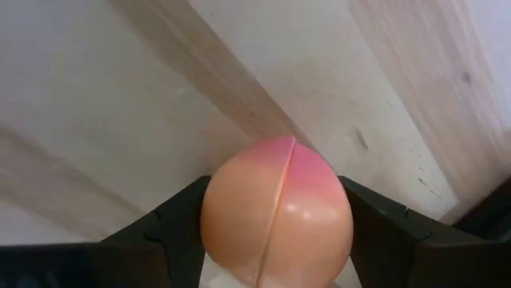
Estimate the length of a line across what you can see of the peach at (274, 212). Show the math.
Actual size ~ 4.9 cm
Edges: (201, 212), (350, 212)
Size in the image = 350 - 201 = 149 px
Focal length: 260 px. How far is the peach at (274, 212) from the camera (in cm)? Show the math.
Depth = focal length * actual size / size in the image = 260 * 4.9 / 149 = 8.6 cm
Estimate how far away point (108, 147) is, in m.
0.104
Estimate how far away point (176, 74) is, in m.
0.099
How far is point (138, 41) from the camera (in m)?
0.089
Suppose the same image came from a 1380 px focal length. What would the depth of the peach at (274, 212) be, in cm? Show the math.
Depth = focal length * actual size / size in the image = 1380 * 4.9 / 149 = 45.4 cm
